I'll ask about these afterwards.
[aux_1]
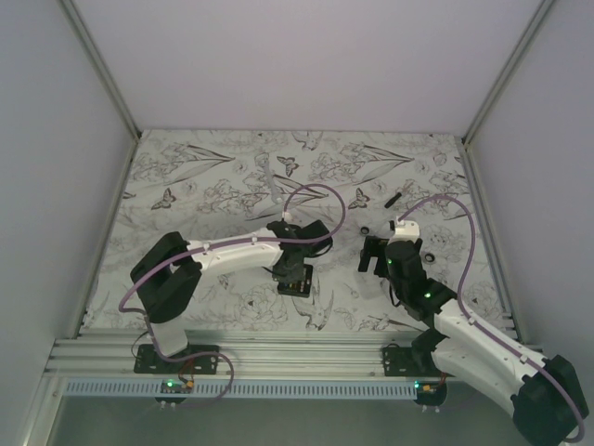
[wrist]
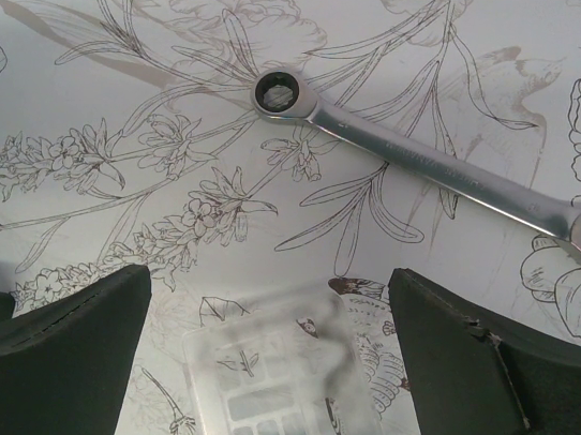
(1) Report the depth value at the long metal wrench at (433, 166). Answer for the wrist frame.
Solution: Approximately 24 centimeters.
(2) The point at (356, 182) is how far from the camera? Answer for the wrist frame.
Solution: Approximately 24 centimeters.
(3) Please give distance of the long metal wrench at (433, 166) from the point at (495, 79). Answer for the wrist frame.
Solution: Approximately 7 centimeters.
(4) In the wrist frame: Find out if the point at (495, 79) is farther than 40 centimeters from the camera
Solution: No.
